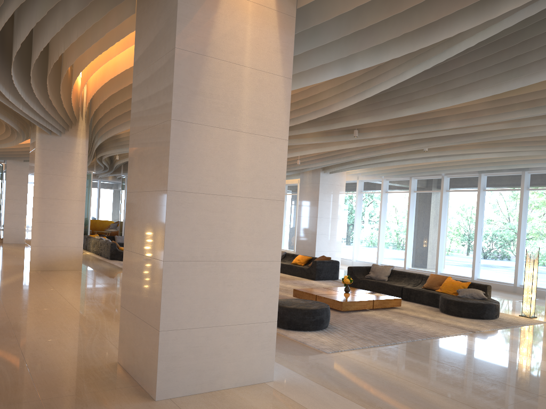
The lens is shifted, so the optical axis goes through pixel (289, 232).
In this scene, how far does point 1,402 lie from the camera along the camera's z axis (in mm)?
3975

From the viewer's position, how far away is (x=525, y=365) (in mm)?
6109

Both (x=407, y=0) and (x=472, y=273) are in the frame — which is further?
(x=472, y=273)

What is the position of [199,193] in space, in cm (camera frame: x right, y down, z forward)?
(-83, -35, 433)

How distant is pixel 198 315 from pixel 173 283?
0.40 meters

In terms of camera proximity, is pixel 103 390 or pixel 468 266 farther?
pixel 468 266

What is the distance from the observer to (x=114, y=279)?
11.5 metres

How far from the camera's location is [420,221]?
54.9ft

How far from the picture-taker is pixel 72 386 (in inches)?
174

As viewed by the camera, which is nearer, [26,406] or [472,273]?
[26,406]

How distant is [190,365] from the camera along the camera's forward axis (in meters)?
4.37

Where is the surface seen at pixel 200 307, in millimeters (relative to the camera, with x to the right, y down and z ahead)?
(-829, 700, 4395)

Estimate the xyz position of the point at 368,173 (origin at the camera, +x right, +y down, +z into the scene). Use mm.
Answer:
(3095, -2261, 18450)

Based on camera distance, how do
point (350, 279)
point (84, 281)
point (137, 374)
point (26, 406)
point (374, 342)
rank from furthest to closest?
point (84, 281), point (350, 279), point (374, 342), point (137, 374), point (26, 406)

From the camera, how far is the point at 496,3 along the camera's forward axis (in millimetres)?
3996

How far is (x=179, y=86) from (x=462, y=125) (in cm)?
573

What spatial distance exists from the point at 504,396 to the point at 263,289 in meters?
2.72

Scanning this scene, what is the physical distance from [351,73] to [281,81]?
2.31 meters

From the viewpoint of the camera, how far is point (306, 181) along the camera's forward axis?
1790cm

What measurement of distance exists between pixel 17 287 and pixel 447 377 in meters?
8.41

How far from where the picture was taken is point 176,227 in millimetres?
4221

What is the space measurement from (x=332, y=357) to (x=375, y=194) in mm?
13391

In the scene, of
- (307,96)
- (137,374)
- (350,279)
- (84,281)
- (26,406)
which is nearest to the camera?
(26,406)
